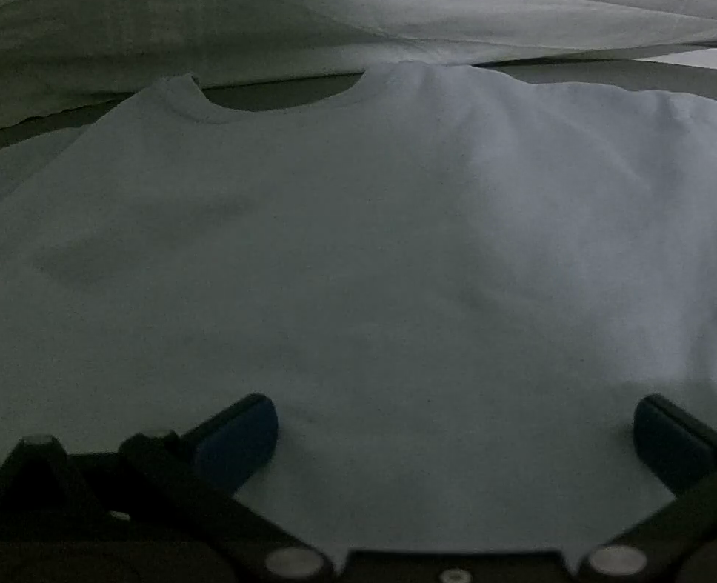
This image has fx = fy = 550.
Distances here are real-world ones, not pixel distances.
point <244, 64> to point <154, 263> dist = 9 in
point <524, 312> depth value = 7 in
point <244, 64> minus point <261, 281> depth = 7 in
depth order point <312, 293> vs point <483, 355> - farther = Point <312, 293>
